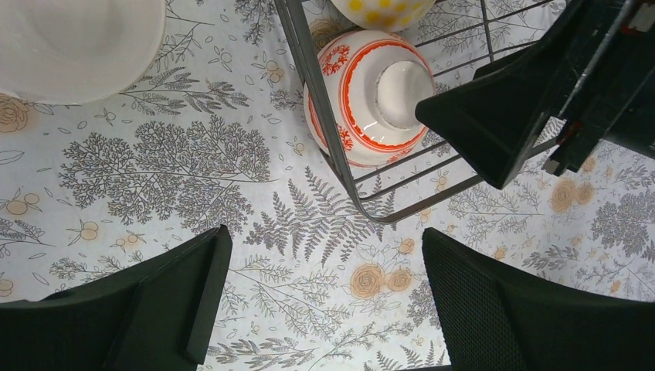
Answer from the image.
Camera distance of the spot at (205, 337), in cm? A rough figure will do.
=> roughly 12 centimetres
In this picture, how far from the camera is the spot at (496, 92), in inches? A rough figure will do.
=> roughly 7 inches
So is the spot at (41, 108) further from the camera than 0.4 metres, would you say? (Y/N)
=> N
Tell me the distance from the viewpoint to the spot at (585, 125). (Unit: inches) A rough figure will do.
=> roughly 6 inches
